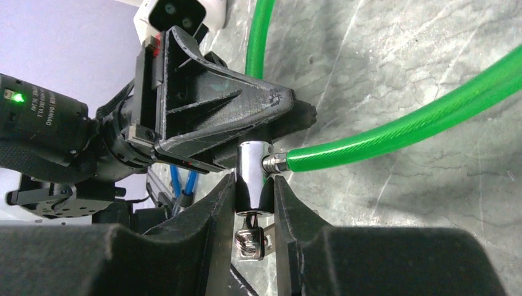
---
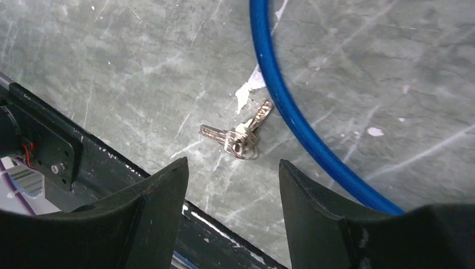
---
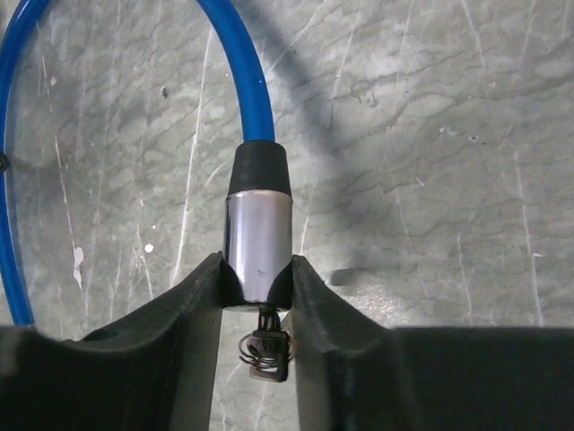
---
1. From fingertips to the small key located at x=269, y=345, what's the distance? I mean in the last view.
Roughly 3.3 cm
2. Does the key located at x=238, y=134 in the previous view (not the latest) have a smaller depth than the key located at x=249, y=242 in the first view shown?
No
